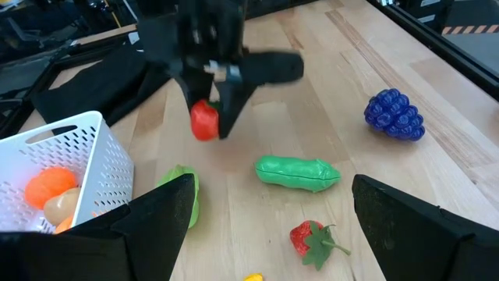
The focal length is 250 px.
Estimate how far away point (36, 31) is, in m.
2.457
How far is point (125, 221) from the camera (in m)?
0.064
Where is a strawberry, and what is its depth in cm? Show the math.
Position in the image: (301, 237)
Endpoints: (307, 221), (326, 258)
Size in pixels = sqrt((326 - 307)**2 + (258 - 221)**2) = 42 px
Real size ~ 3.3 cm
Depth = focal length * real size / size in pixels = 250 * 3.3 / 42 = 19.6 cm
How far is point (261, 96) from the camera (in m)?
0.386
